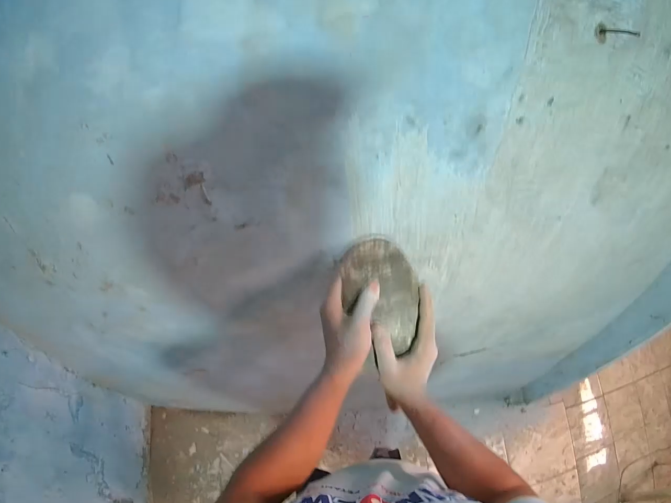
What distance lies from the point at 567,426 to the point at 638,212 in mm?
1358

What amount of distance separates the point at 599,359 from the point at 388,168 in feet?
3.419

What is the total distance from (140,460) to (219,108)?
1.717 m

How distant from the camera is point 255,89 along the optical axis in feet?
0.895

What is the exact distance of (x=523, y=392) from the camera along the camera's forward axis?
4.127 feet

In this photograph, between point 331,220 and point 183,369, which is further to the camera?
point 183,369

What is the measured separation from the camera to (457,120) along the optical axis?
0.302 m

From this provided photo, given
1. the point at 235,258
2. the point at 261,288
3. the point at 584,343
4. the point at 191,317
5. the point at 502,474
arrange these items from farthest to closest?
the point at 584,343 > the point at 191,317 > the point at 261,288 > the point at 235,258 > the point at 502,474

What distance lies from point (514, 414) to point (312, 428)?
1377mm

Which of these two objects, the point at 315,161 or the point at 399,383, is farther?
the point at 399,383

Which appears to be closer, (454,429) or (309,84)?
(309,84)

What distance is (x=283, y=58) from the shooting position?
0.820 ft

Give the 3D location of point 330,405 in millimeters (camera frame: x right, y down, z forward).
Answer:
(-10, 201, 387)

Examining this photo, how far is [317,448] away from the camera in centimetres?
36.6

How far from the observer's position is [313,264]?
1.620ft

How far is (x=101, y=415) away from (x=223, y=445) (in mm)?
627

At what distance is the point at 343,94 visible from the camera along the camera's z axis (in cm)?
28.4

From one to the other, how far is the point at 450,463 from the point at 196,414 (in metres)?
1.475

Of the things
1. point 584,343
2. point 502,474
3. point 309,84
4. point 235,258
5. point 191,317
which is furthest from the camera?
point 584,343

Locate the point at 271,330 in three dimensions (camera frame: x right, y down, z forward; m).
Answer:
(-0.142, 0.170, 0.679)

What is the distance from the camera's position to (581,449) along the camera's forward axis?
3.355 ft

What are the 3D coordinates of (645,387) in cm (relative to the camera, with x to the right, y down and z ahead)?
(178.9, 77.1, 107.1)

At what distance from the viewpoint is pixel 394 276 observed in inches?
16.74
